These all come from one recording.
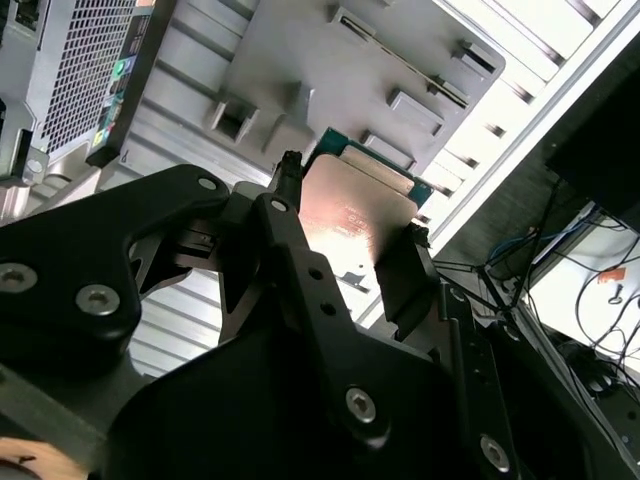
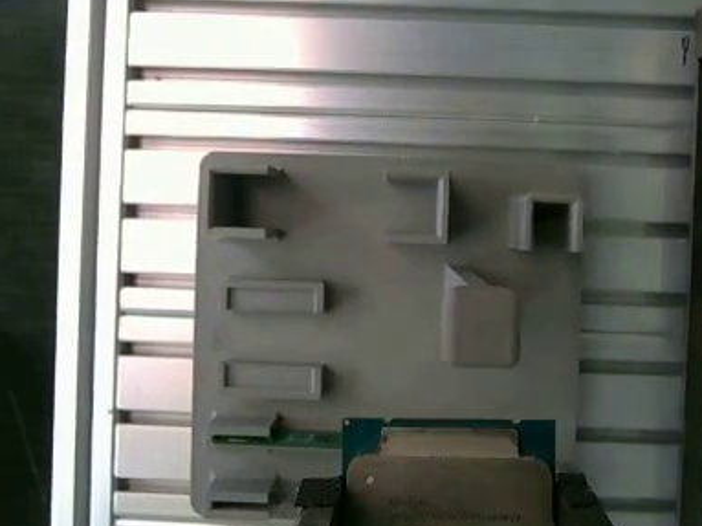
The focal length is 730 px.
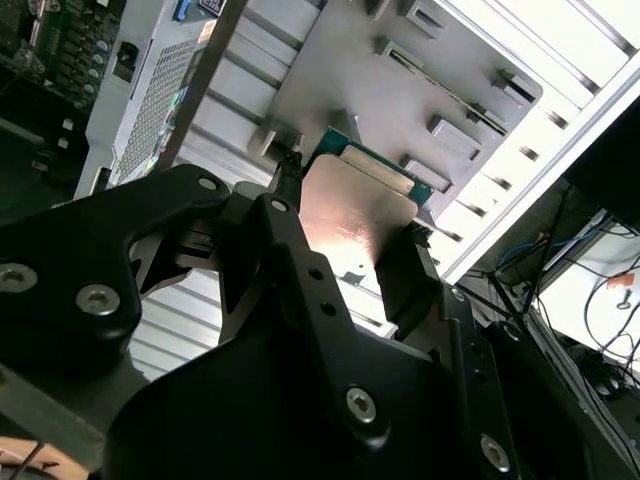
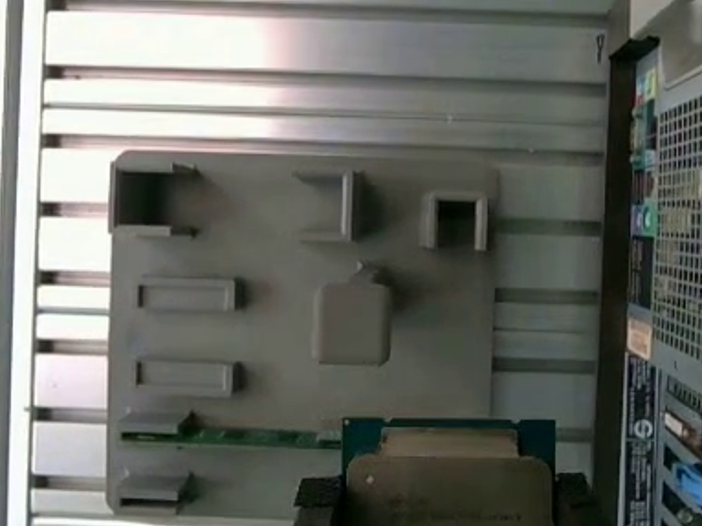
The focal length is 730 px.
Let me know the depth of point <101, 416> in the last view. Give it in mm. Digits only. 441
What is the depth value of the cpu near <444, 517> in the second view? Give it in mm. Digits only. 151
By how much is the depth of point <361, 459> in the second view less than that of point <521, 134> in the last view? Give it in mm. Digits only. 256
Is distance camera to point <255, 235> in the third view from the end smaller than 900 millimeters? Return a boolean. True
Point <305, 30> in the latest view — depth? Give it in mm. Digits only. 416
